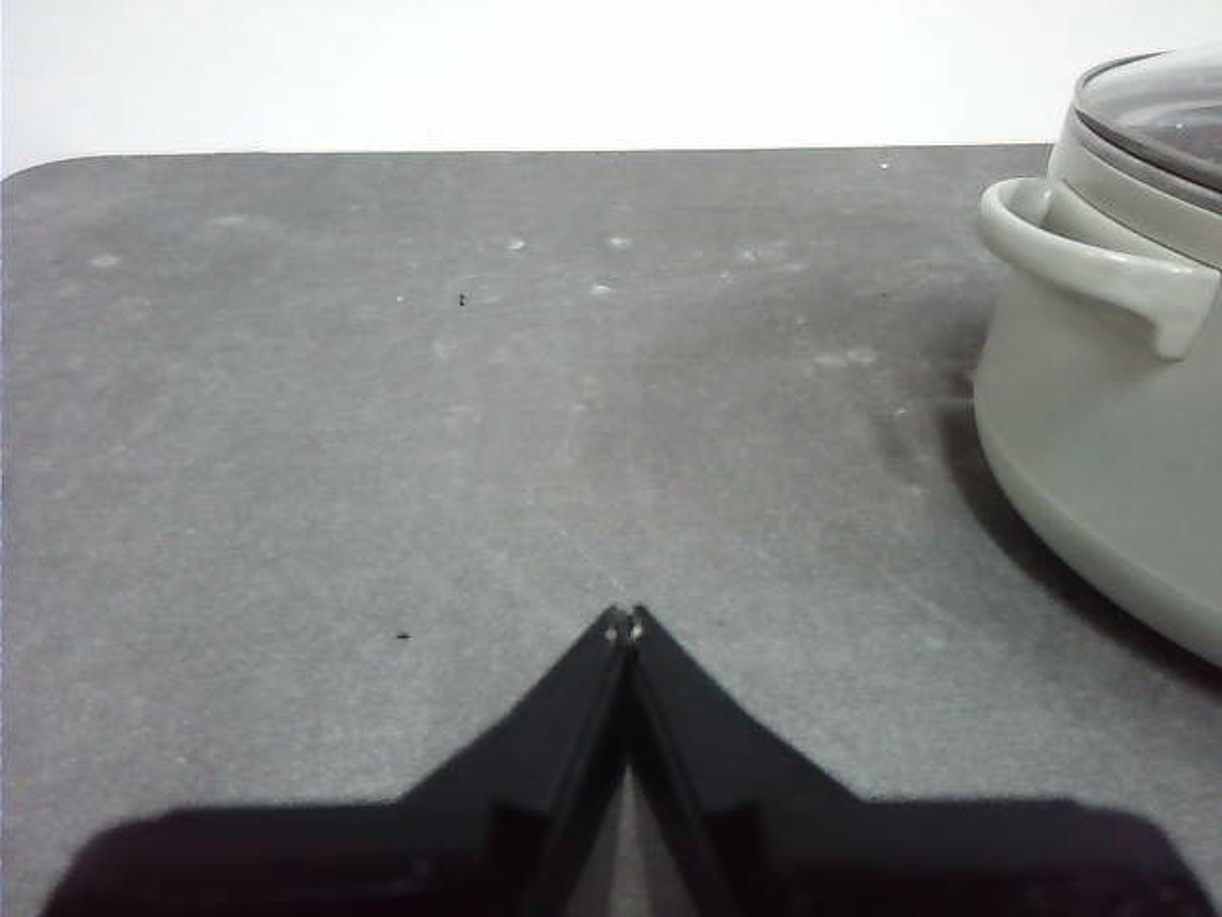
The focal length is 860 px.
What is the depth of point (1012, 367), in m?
0.296
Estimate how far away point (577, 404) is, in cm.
38.6
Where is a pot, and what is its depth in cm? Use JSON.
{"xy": [1117, 363], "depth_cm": 24.0}
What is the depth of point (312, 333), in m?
0.435
